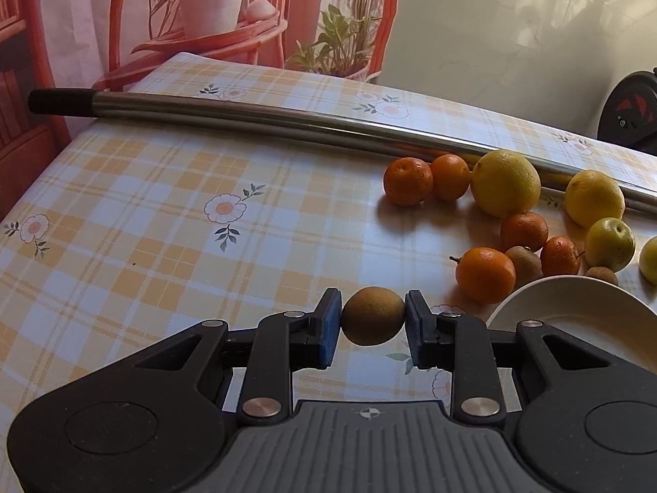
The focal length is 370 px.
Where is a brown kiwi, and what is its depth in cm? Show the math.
Location: (373, 314)
Opposite edges: (373, 286), (373, 345)
Apparent size = 345 - 286 = 59 px
Real size ≈ 2.3 cm
Depth = focal length * real size / apparent size = 370 * 2.3 / 59 = 14.4 cm
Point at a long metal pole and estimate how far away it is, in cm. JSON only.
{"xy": [348, 133], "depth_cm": 32.3}
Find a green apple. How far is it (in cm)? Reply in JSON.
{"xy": [610, 238], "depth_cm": 25.2}
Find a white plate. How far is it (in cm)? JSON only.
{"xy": [602, 314], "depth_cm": 22.4}
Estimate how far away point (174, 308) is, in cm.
19.3
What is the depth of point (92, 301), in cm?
17.9
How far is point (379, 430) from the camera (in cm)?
5.5
